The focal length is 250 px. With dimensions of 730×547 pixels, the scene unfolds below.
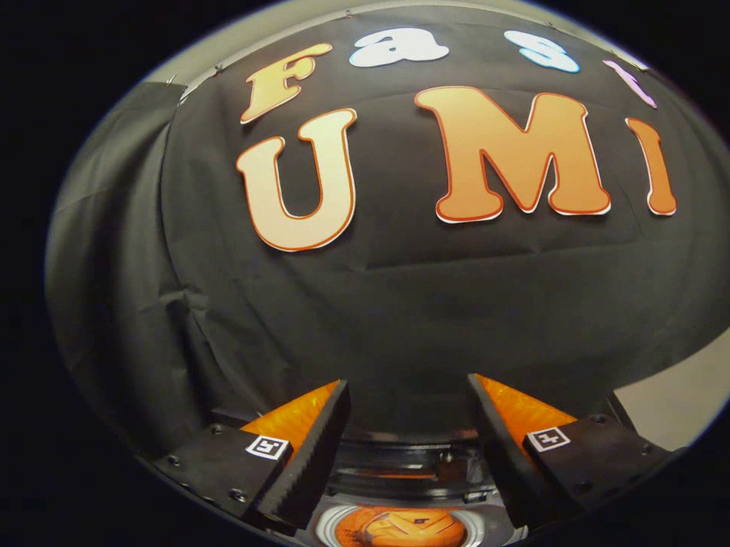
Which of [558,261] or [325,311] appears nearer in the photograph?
[558,261]

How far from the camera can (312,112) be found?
0.438 metres

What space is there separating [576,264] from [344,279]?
0.487 m

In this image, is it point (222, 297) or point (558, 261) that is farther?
point (222, 297)

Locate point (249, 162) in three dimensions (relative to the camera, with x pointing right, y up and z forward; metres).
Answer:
(-0.302, 0.318, 0.521)

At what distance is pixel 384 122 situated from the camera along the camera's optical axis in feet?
1.306

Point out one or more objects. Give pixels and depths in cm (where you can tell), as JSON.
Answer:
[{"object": "small square marker tag", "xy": [267, 447], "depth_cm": 6.4}, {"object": "pale strip", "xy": [680, 399]}]

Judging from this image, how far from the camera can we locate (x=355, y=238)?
485mm

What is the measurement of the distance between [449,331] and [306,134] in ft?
1.902

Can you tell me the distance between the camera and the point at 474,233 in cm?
41.1

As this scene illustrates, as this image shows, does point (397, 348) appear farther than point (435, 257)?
Yes

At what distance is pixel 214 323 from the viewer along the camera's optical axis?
2.027 ft

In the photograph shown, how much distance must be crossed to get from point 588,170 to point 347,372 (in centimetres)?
78.9

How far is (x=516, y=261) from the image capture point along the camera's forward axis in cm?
40.2

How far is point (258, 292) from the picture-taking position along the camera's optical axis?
24.62 inches

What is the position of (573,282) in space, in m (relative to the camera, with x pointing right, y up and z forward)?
(0.416, -0.016, 0.373)

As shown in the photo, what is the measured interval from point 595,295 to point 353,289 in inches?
21.17

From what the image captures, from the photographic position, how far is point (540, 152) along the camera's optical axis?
0.322 metres
